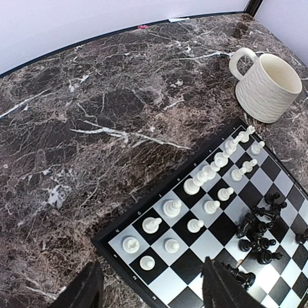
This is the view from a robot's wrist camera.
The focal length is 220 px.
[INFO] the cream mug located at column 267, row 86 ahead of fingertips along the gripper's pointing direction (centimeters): 25.1
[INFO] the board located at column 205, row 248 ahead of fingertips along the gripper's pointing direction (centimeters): 10.8
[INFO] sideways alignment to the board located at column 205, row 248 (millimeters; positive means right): 63
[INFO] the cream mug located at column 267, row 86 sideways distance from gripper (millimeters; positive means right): 180
